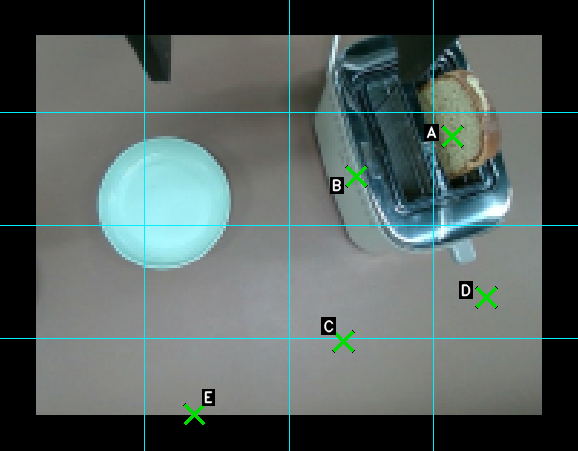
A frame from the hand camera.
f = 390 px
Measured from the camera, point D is 60.5 cm away.
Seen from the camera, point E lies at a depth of 56.2 cm.
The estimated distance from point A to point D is 29.7 cm.
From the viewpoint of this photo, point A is 42.7 cm away.
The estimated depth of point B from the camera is 44.4 cm.
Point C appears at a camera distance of 58.5 cm.
